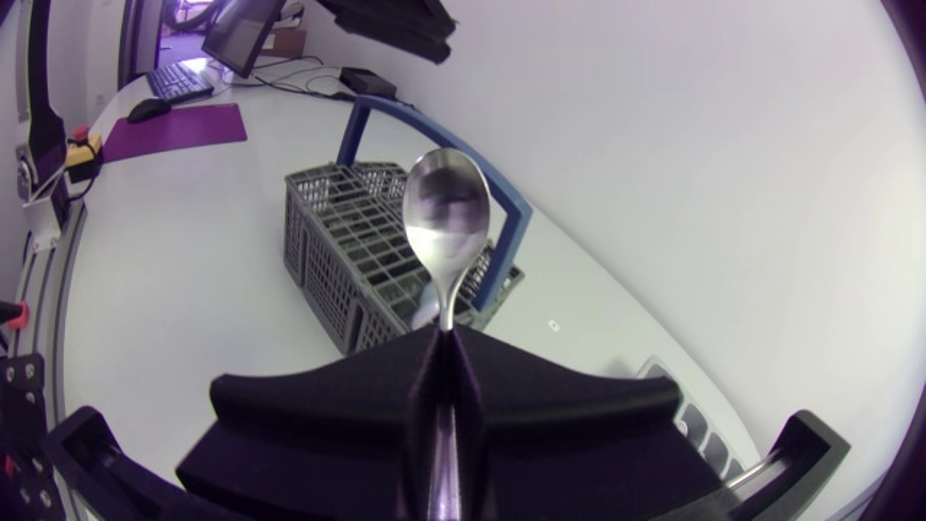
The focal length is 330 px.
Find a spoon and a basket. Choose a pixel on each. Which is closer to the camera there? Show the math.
Spoon: at (444, 201), depth ≈ 10.5 cm
Basket: at (362, 277), depth ≈ 23.6 cm
Compare the depths: 10.5 < 23.6
Closer to the camera: spoon
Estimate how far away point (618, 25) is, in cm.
49.6
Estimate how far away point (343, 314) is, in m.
0.279
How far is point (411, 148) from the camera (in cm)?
76.2
